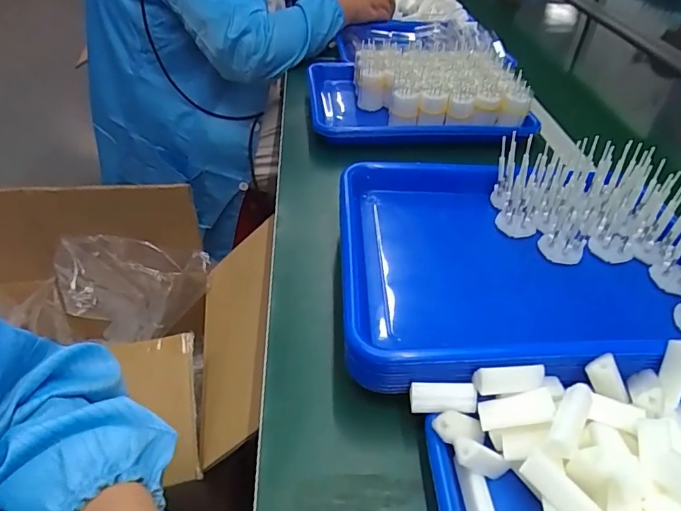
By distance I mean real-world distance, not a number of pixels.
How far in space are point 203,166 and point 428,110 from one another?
1.966 ft

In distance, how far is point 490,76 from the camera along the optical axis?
0.675 meters

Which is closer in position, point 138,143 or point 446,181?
point 446,181

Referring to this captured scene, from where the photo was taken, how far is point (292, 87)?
83.4 centimetres

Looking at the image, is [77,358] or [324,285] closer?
[77,358]

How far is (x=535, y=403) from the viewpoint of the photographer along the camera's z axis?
30.1cm

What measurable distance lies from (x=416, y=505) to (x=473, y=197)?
311mm

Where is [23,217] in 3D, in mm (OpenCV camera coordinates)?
(-457, -55, 699)

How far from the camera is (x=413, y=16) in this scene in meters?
1.093

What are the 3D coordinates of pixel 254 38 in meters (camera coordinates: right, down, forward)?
(-0.148, -0.379, 0.818)

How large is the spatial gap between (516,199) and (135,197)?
50.9cm

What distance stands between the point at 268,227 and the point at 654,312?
1.645ft

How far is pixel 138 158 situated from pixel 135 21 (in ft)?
0.941

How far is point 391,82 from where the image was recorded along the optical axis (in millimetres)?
686

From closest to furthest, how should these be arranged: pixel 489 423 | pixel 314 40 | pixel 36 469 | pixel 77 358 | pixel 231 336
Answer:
pixel 36 469 → pixel 489 423 → pixel 77 358 → pixel 231 336 → pixel 314 40

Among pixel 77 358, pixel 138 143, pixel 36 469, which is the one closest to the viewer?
pixel 36 469

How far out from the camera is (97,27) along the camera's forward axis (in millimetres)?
965

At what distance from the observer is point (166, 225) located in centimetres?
70.3

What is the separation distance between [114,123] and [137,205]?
49.7 centimetres

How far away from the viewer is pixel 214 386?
779 mm

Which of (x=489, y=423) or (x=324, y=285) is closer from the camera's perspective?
(x=489, y=423)

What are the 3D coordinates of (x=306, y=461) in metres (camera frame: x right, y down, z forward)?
(-0.023, 0.143, 0.323)

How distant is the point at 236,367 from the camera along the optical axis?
2.557 ft
